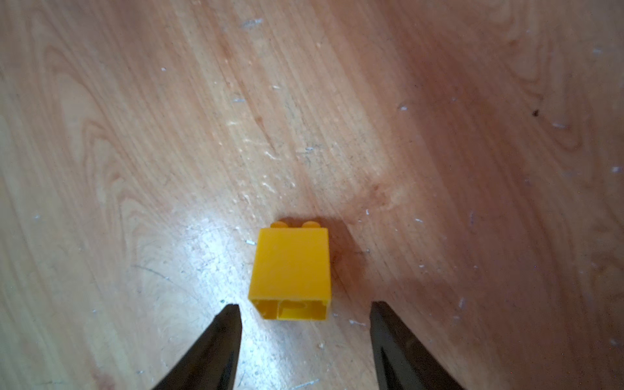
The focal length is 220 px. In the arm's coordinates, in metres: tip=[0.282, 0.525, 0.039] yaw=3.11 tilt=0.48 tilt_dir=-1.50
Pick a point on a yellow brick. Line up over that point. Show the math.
Yellow brick: at (290, 264)
Where the gripper would land: (308, 294)
Offset right in the picture ≈ -0.007 m
Offset up in the picture ≈ 0.022 m
Picture right, in the arm's axes = (cos(yaw), sin(yaw)) = (cos(3.11), sin(3.11)) = (-1.000, 0.032)
Picture up, in the arm's axes = (-sin(yaw), cos(yaw)) = (-0.032, -1.000)
Move = offset right * picture right + offset up * picture up = -0.007 * (-1.000, 0.032) + 0.022 * (-0.032, -1.000) = (0.006, -0.022) m
New position = tip + move = (0.282, 0.525) + (0.006, -0.022) = (0.288, 0.503) m
Distance to move = sqrt(0.006^2 + (-0.022)^2) = 0.023 m
Already lined up (within 0.02 m)? 0.023 >= 0.02, so no
